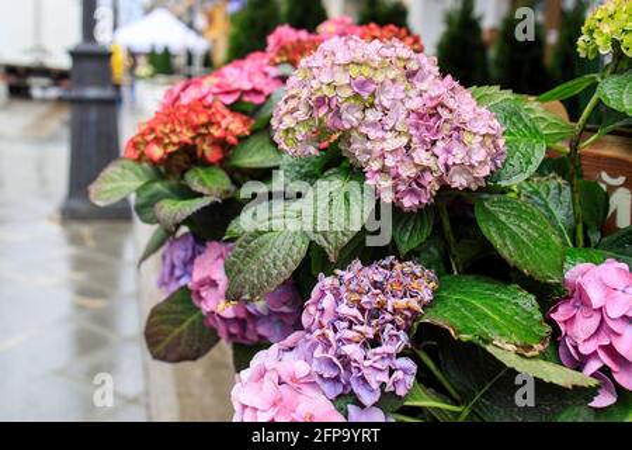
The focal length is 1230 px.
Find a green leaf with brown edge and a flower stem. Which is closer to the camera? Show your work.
Green leaf with brown edge: at (489, 314), depth ≈ 111.3 cm
Flower stem: at (577, 159), depth ≈ 130.9 cm
Compare the depths: 111.3 < 130.9
Closer: green leaf with brown edge
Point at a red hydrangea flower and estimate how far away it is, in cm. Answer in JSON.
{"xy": [188, 132], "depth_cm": 154.1}
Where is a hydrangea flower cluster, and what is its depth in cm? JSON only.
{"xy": [391, 118], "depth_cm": 114.3}
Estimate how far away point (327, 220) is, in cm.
116.1
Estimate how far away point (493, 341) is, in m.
1.084
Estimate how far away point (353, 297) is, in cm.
110.2
